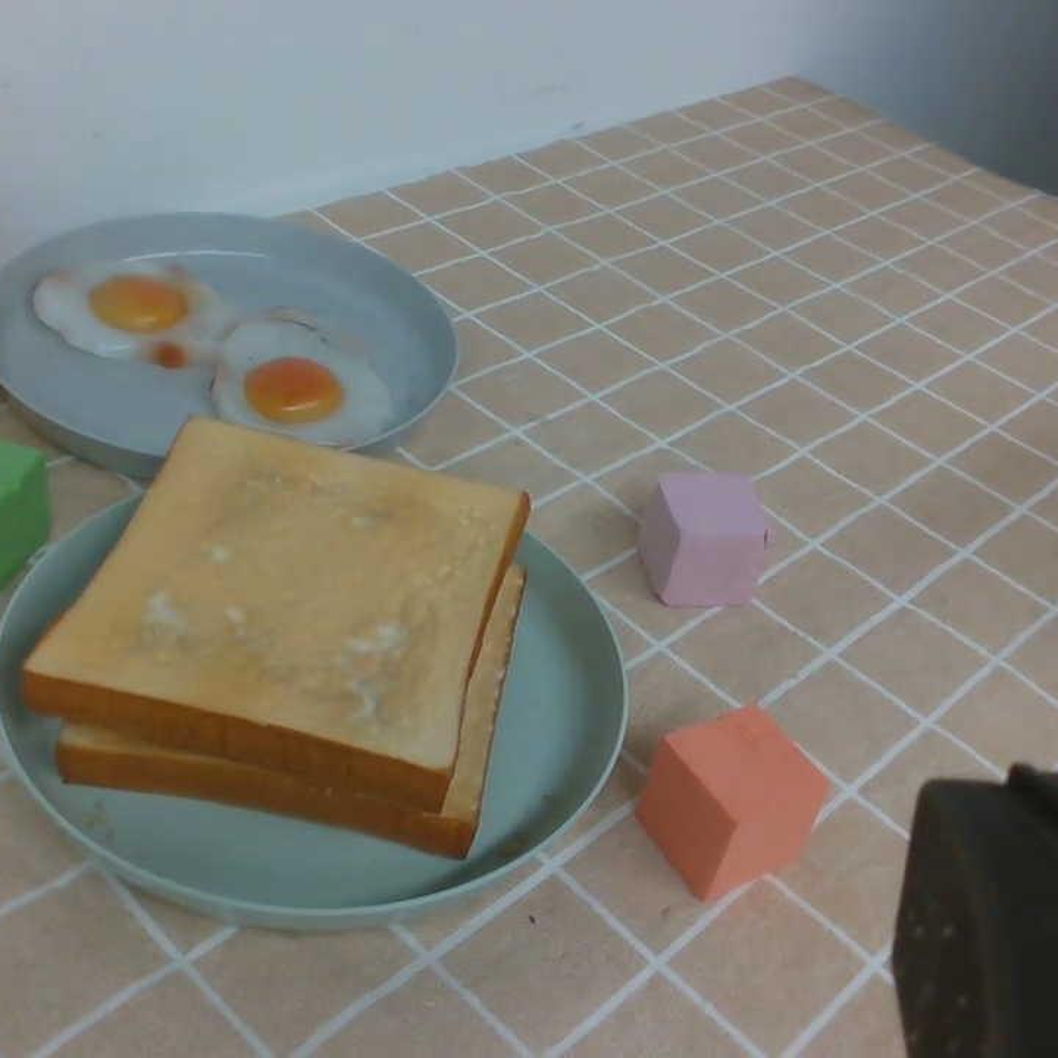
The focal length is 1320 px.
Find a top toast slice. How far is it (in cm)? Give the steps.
Location: (263, 641)
Edges: (107, 559), (476, 651)
Size in pixels = sqrt((476 - 107)^2 + (651 - 559)^2) = 380 px
Real size: about 11.0 cm
Distance from the camera = focal length * real size / size in pixels = 1320 * 11.0 / 380 = 38.2 cm
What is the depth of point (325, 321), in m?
0.565
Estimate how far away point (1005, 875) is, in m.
0.098
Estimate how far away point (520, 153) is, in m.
0.761
